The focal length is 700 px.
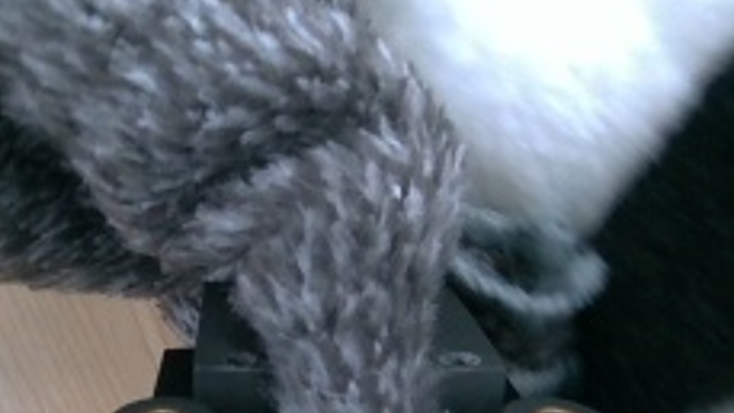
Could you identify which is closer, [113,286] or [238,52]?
[238,52]

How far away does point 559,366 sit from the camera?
0.116 metres

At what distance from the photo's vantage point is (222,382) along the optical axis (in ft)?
0.243

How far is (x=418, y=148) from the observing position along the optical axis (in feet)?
0.267

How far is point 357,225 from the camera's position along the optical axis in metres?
0.077

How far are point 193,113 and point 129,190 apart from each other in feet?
0.042

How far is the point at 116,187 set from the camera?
0.081 metres

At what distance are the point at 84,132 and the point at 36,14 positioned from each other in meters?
0.014

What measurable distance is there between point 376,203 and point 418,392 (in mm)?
21

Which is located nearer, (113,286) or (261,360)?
(261,360)

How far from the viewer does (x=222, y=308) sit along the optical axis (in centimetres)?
8.5

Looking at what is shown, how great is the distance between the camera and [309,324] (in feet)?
0.242

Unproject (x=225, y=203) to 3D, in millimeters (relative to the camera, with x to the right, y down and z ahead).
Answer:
(-17, 0, 83)

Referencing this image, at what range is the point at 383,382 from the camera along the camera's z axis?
0.072 metres

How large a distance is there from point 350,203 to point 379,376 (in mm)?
19

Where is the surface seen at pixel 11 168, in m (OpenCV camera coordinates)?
(-0.047, -0.005, 0.087)

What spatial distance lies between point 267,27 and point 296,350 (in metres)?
0.036

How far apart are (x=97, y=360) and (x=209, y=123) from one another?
8.7cm

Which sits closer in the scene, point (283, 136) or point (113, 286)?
point (283, 136)

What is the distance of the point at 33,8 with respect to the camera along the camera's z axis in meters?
0.074

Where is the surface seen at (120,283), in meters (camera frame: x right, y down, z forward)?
(-0.042, 0.013, 0.114)
